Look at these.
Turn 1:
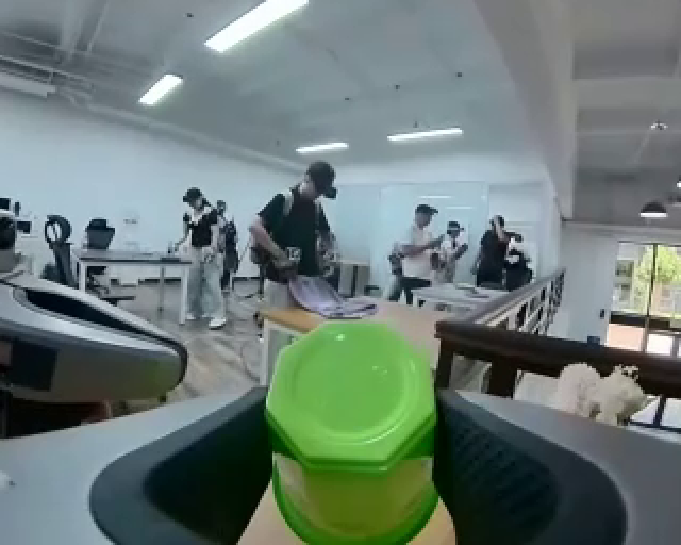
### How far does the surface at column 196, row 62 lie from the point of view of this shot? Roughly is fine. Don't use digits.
four hundred ten centimetres

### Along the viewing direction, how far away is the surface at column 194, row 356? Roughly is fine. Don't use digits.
two hundred eighty-four centimetres

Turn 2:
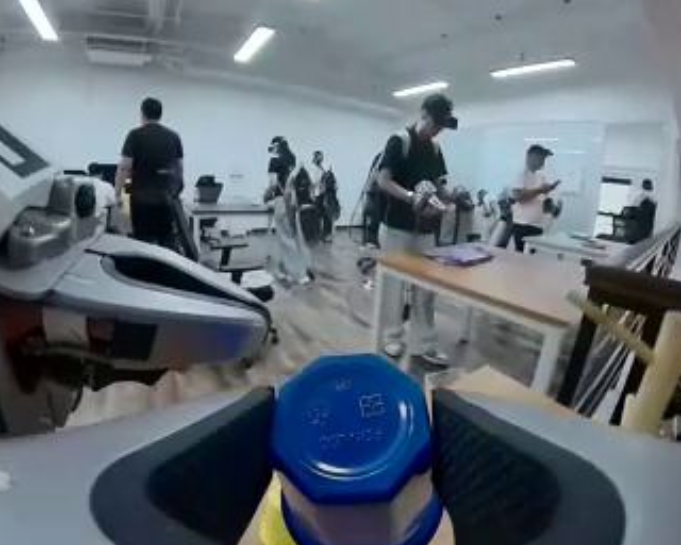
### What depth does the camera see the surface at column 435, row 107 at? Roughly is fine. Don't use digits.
one hundred seventy-four centimetres

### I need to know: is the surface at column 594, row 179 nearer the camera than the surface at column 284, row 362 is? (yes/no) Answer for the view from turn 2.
no

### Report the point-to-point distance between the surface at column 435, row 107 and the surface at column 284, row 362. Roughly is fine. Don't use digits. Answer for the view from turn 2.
one hundred eighty-five centimetres

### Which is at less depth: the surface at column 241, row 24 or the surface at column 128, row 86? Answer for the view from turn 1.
the surface at column 241, row 24

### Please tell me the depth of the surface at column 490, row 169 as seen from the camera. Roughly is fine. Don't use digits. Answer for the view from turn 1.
four hundred ninety-one centimetres

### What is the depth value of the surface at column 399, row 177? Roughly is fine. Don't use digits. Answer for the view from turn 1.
five hundred sixty-six centimetres

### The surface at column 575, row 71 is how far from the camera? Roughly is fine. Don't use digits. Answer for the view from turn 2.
three hundred sixty-four centimetres

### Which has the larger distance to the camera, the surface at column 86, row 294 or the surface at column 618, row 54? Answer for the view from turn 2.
the surface at column 618, row 54

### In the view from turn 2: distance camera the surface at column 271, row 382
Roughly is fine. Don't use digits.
one hundred eighty-six centimetres

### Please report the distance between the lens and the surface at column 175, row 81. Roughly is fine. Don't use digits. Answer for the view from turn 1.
three hundred twenty-two centimetres

